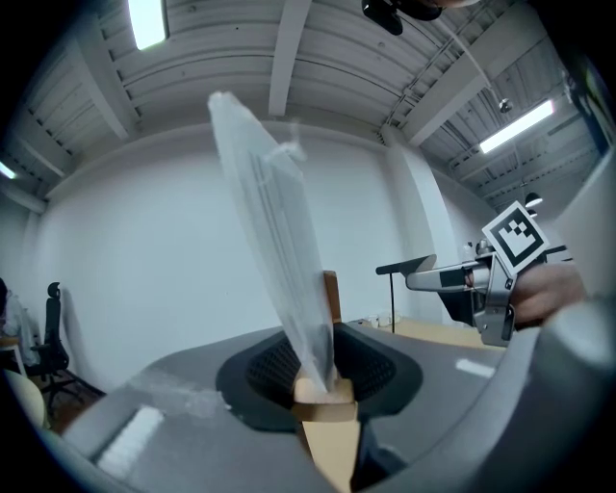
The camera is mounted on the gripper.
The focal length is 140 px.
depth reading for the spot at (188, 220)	32.8 inches
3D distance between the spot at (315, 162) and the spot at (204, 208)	38.6 inches
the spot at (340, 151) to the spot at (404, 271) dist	52.4 inches
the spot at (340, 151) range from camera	51.1 inches
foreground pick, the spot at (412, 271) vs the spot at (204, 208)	The spot at (412, 271)
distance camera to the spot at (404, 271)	20.9 inches
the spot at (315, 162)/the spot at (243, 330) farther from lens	The spot at (315, 162)
